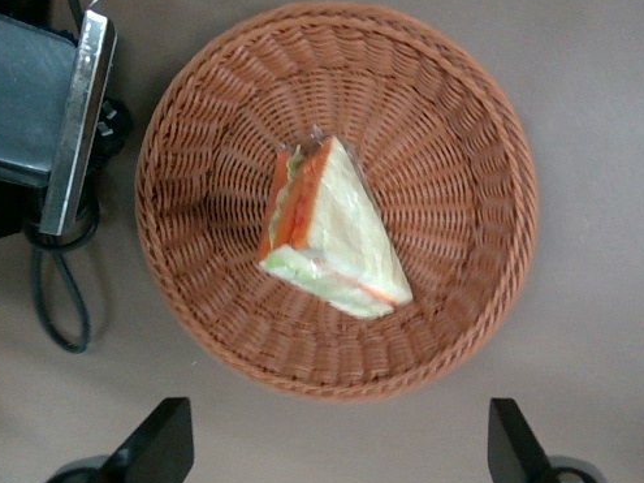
Along the gripper's pointing direction, how far is the fingertip plane from the sandwich?

The sandwich is 6.0 inches ahead.

Along the gripper's pointing direction, how far is the fingertip plane from the basket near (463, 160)?

The basket is 9.6 inches ahead.

My fingers vs the basket: how far apart, left to right?

About 3.0 inches right.

Does reaching the sandwich mean moving the hand left or right?

Left, that's it.

In the camera on the hand, the basket is how much up or down from the gripper center line?

3.1 inches up in the wrist view.

